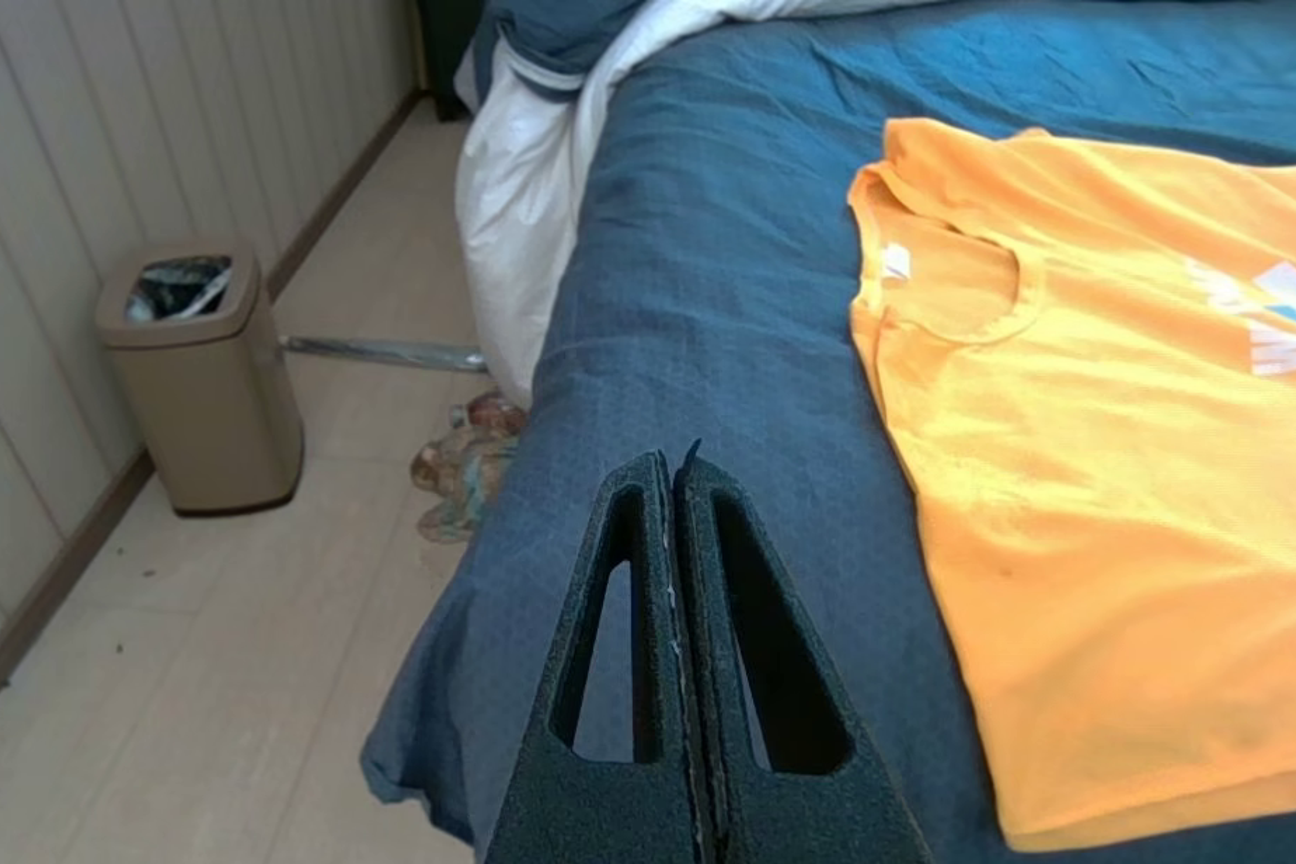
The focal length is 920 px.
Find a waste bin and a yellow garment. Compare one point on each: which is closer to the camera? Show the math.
Waste bin: at (198, 355), depth ≈ 101.6 cm
Yellow garment: at (1170, 341), depth ≈ 43.7 cm
Compare the depths: 43.7 < 101.6
Closer: yellow garment
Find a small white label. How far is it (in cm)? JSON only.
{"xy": [896, 261], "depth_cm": 49.0}
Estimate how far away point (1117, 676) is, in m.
0.337
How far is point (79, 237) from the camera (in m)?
1.052
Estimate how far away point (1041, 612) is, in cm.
34.1
